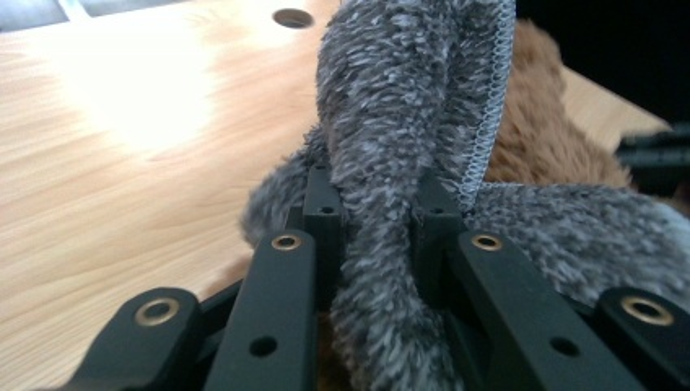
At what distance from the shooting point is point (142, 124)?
10.89 inches

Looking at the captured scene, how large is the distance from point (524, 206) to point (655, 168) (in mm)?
172

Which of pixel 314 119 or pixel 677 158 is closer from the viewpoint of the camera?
pixel 677 158

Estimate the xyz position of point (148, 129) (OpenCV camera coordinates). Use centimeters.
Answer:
(-15.3, -5.2, 27.4)

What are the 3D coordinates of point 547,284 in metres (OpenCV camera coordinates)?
(0.037, 0.016, 0.064)

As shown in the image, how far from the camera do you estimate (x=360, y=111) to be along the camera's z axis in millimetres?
99

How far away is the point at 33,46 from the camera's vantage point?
316mm

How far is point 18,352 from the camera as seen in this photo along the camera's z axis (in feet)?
0.562

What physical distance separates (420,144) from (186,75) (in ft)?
0.969

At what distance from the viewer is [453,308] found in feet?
0.261

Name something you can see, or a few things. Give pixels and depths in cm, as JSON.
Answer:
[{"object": "grey cloth", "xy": [391, 98], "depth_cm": 9.8}]

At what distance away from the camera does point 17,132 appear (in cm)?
25.3

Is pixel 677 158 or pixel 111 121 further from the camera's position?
pixel 111 121

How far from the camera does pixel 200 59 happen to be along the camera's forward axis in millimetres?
341

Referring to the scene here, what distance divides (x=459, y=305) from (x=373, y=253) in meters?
0.023

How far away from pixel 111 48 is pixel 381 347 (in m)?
0.383

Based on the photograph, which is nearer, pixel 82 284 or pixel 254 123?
pixel 82 284

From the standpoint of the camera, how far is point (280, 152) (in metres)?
0.282
